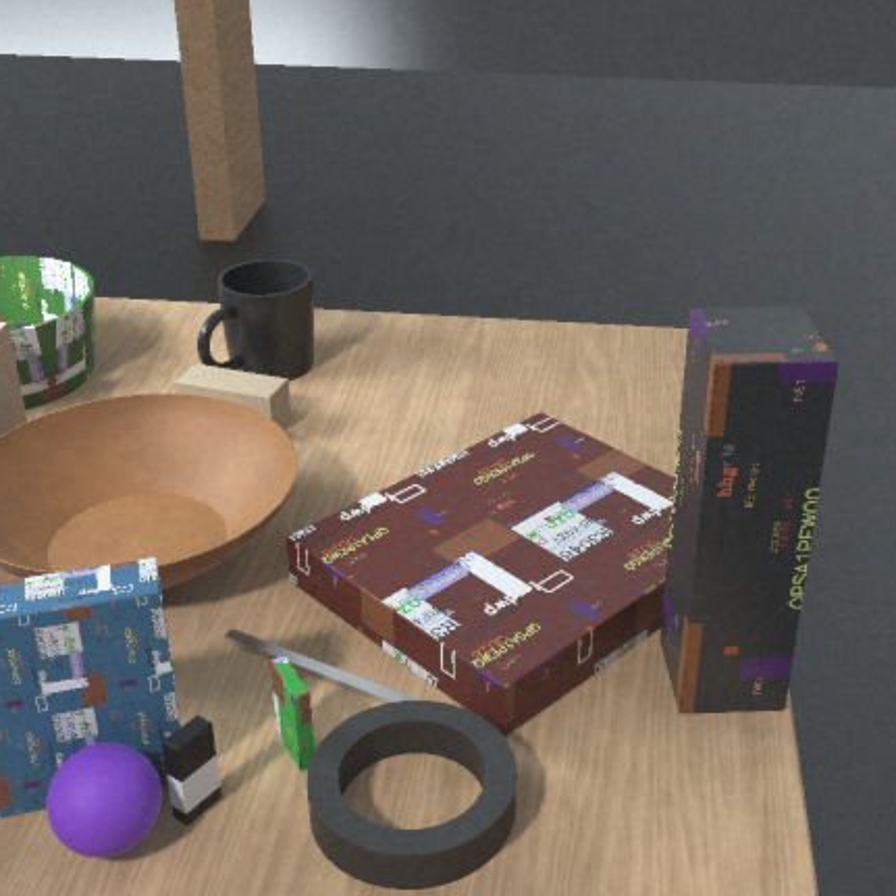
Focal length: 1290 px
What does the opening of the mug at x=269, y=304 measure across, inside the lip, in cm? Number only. 7.0
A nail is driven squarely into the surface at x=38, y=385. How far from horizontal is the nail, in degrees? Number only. 8
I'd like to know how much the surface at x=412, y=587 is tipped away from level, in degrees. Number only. 0
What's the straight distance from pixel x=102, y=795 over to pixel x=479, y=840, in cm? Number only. 18.2
